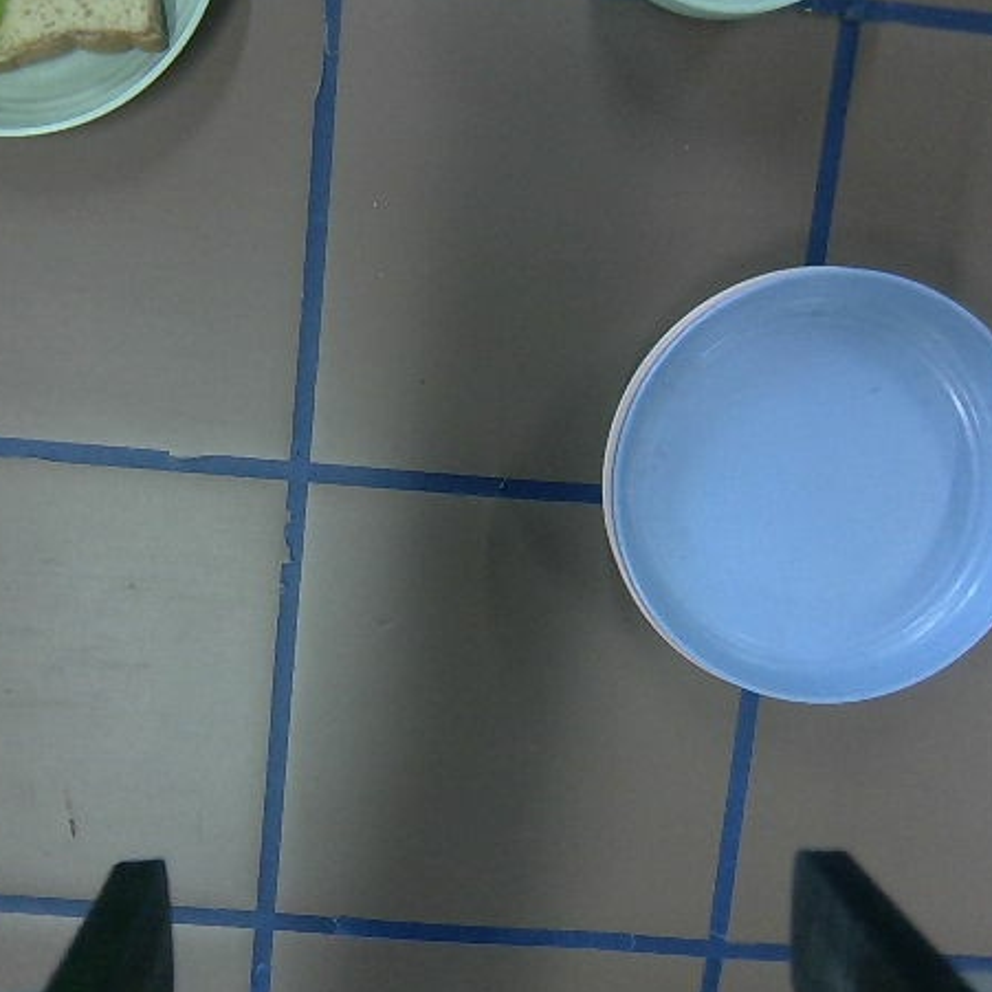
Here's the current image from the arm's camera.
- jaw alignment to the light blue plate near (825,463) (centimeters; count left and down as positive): -19.9, -4.2
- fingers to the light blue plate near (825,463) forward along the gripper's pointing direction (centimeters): 35.6
